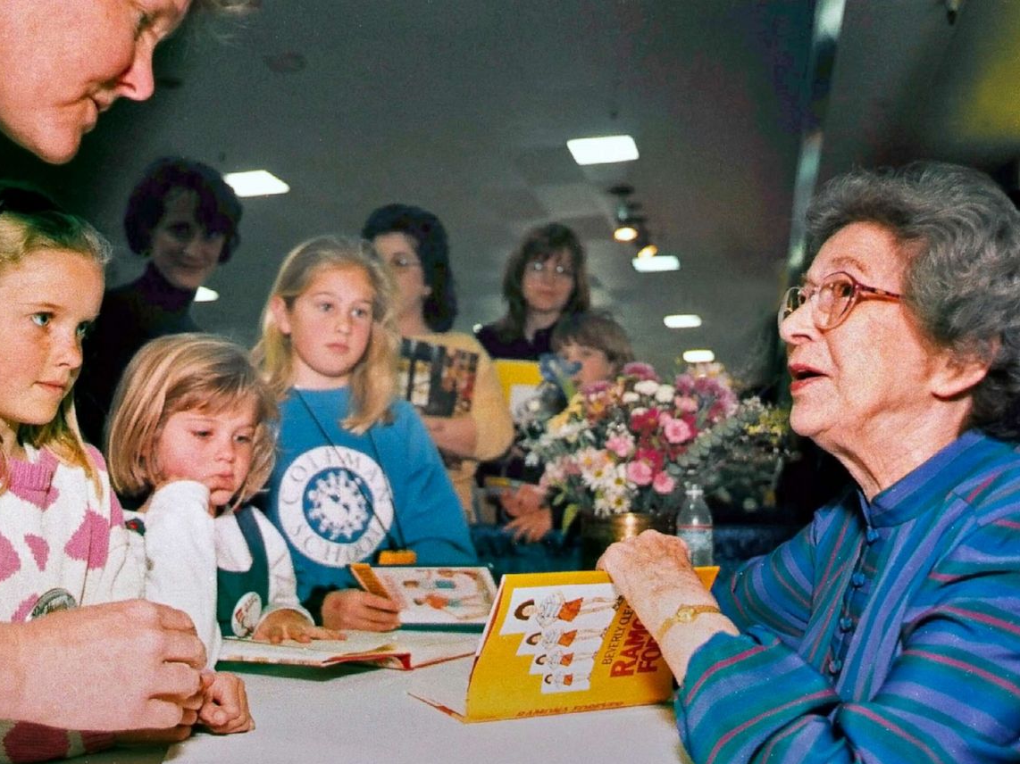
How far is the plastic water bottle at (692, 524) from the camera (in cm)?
230.9
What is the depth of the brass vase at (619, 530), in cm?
225.6
